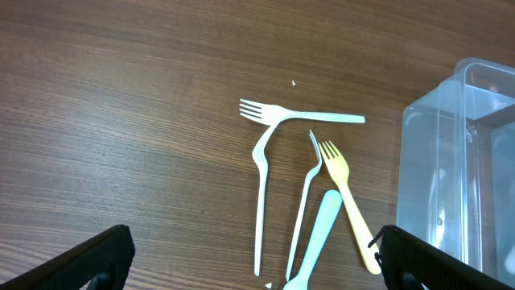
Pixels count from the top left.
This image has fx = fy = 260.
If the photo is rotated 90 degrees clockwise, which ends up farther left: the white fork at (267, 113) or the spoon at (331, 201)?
The spoon

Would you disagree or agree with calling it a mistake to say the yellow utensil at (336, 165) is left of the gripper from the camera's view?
Agree

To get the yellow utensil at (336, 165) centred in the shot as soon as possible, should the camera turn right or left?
Right

